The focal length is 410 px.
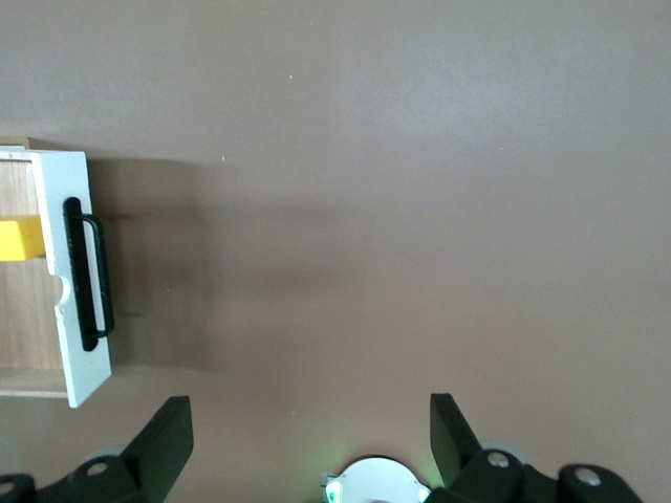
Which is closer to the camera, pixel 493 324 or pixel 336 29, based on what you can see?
pixel 336 29

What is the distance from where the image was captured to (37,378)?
1.911 ft

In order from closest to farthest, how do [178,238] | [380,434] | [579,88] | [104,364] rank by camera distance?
[579,88] → [104,364] → [178,238] → [380,434]

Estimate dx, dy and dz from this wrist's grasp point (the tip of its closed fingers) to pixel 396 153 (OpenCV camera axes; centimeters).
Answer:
(9.5, -20.3, 41.7)

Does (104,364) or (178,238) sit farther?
(178,238)

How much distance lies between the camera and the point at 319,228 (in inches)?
24.46

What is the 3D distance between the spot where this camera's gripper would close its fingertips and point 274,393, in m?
0.578

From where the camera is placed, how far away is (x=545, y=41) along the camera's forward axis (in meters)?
0.525

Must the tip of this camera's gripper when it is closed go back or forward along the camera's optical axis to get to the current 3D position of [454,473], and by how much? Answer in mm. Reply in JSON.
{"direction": "back", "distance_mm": 48}

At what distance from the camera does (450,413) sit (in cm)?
12.9

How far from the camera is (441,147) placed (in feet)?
1.877

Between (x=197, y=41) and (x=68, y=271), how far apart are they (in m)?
0.358

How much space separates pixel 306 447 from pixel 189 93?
0.620 meters

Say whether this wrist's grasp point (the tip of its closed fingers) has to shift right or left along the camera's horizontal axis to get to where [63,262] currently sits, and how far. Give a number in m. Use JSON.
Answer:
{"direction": "left", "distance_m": 0.322}

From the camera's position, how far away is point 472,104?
554 mm

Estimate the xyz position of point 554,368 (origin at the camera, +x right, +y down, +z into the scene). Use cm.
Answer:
(34.2, 18.3, 63.8)

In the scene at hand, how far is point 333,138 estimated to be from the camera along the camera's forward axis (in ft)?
1.920

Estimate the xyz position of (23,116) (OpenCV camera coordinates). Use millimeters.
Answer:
(-488, -212, 624)

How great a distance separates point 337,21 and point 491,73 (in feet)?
0.721

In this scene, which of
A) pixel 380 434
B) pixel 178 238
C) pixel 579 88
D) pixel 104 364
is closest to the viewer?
pixel 579 88

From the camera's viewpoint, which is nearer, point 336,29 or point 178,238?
point 336,29

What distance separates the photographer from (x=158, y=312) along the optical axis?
687 mm

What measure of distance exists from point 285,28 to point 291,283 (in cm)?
36.9

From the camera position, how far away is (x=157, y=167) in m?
0.623

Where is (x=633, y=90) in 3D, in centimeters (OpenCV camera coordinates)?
(38.9, -21.4, 52.9)

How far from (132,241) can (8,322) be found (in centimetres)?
20.1

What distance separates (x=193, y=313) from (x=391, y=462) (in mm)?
428
